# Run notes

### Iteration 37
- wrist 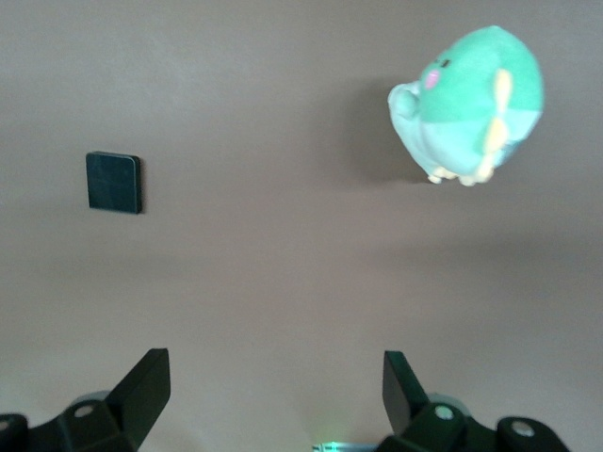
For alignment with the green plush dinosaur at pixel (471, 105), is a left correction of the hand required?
no

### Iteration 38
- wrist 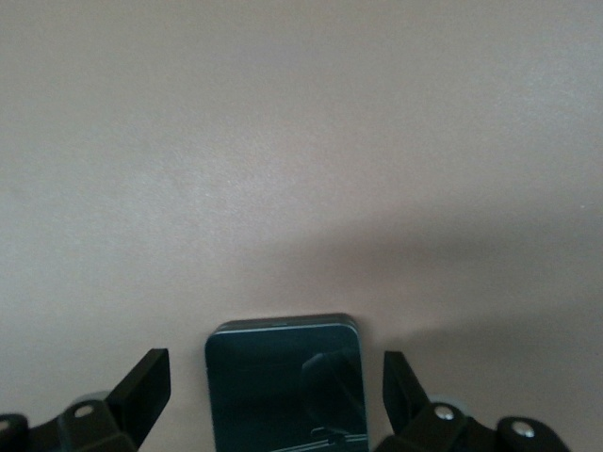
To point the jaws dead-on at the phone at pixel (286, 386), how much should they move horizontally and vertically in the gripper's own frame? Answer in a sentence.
That's 0.2 cm right and 1.5 cm down.

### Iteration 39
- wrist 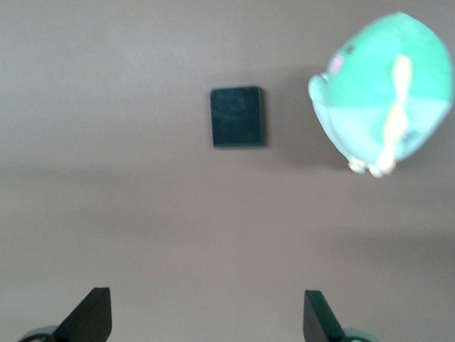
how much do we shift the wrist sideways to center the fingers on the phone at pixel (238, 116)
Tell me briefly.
Estimate: 2.2 cm right.
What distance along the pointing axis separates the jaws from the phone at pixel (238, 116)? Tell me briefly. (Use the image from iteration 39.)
About 30.6 cm.
